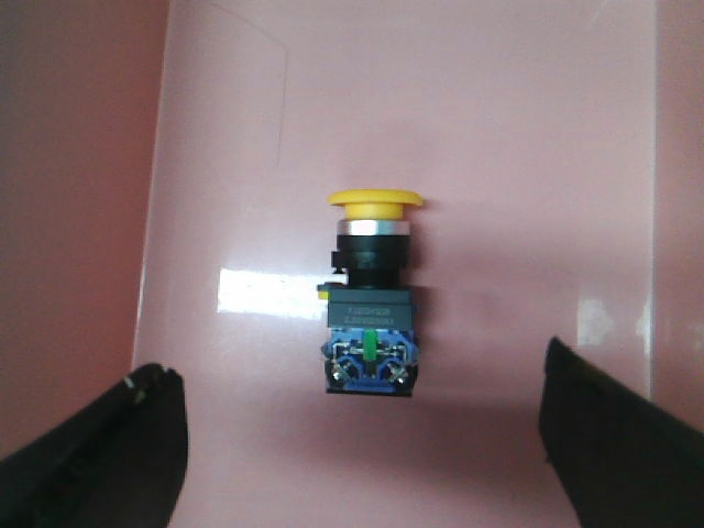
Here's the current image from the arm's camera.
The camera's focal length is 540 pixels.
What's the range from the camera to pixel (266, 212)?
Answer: 23.8 centimeters
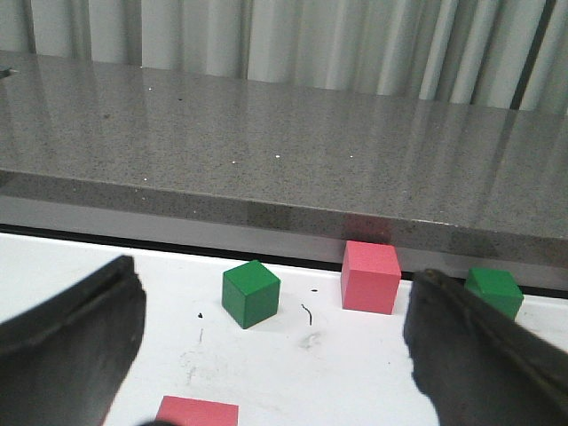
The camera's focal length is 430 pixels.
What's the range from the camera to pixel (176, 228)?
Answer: 58.8 centimeters
